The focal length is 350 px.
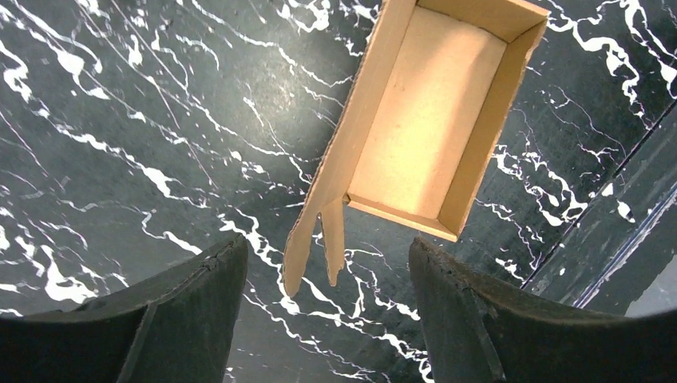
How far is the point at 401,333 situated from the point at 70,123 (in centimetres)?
34.9

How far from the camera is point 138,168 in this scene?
0.287 meters

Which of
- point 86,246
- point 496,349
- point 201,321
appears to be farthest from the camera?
point 86,246

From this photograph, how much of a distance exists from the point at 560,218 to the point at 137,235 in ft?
1.315

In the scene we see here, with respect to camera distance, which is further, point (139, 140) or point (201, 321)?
point (139, 140)

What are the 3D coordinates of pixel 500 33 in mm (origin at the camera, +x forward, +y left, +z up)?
(294, -145, 138)

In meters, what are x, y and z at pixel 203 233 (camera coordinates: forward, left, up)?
(0.303, 0.113, -0.034)

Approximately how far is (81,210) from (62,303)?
8.6cm

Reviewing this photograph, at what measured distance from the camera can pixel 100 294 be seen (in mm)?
300

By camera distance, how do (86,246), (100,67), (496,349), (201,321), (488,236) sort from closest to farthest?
(496,349) → (201,321) → (100,67) → (86,246) → (488,236)

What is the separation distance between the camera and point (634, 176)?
0.348m

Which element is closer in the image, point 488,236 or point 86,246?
point 86,246

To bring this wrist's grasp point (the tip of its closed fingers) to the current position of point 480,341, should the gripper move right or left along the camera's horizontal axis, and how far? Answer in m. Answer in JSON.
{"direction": "right", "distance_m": 0.035}

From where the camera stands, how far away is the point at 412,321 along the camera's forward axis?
0.344 meters

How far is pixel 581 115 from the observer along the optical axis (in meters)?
0.329

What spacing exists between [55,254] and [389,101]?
1.032 ft

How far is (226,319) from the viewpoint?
11.7cm

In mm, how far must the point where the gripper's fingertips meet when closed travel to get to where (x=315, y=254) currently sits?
175

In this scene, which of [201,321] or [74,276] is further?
[74,276]

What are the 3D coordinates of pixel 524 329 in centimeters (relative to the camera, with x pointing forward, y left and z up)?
(5.9, -3.3, -2.3)

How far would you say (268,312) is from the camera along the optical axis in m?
0.323

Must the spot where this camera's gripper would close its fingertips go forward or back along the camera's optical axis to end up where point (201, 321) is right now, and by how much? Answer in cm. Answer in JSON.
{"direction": "back", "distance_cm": 5.4}

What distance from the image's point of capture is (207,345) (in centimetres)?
10.0

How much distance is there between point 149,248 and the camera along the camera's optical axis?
11.77 inches

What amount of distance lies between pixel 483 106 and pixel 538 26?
7.3 centimetres

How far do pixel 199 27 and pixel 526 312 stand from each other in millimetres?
299

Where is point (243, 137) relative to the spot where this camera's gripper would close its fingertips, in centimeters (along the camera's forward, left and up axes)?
(14.4, 7.3, 6.6)
